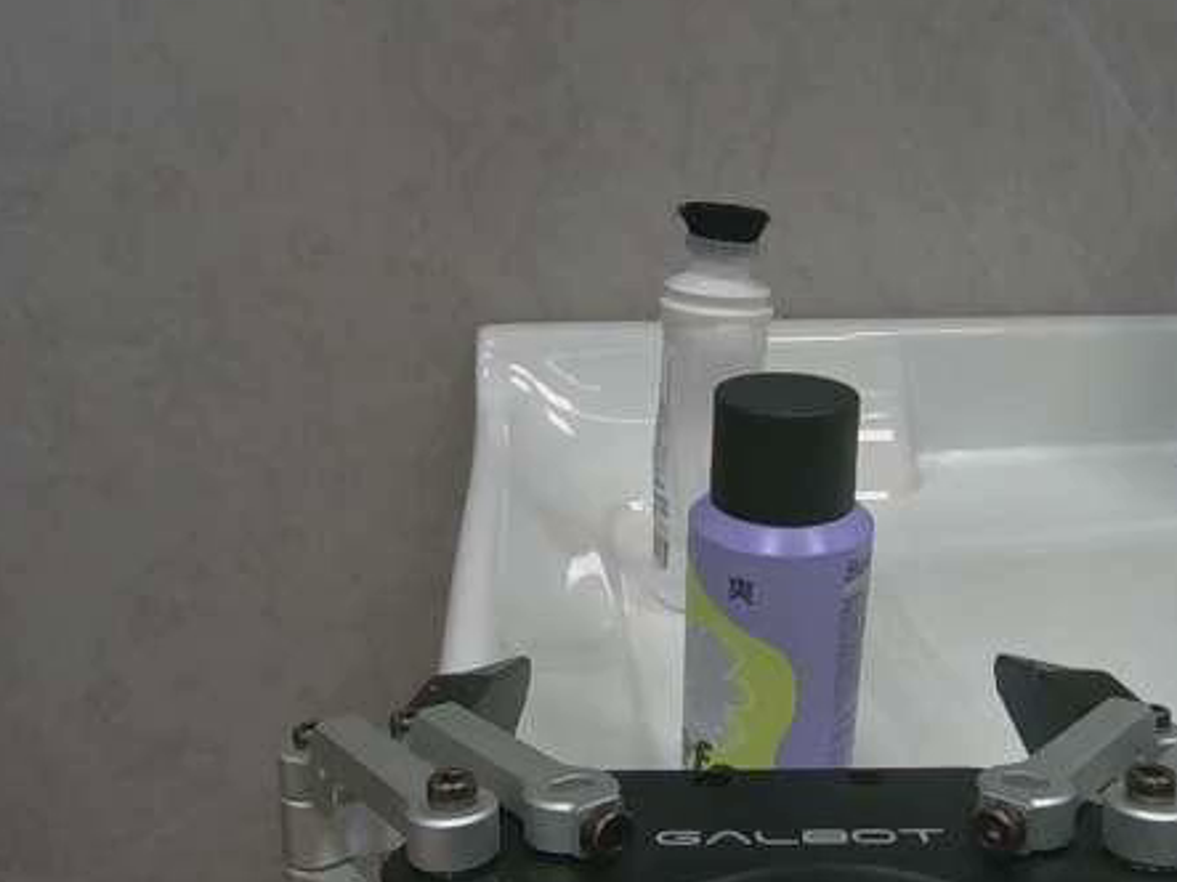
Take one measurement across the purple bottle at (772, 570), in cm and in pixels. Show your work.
Physical size ≈ 4.2 cm
Opposite edges: (686, 569), (869, 573)
Apparent size = √((869 - 686)² + (573 - 569)²) = 183 px
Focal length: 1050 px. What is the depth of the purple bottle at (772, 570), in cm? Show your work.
Depth = focal length × physical size / apparent size = 1050 × 4.2 / 183 = 24.1 cm
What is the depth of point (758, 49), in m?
0.502
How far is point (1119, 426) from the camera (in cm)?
56.6
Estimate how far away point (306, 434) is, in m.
0.526
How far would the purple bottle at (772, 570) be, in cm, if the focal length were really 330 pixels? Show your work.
Depth = focal length × physical size / apparent size = 330 × 4.2 / 183 = 7.6 cm
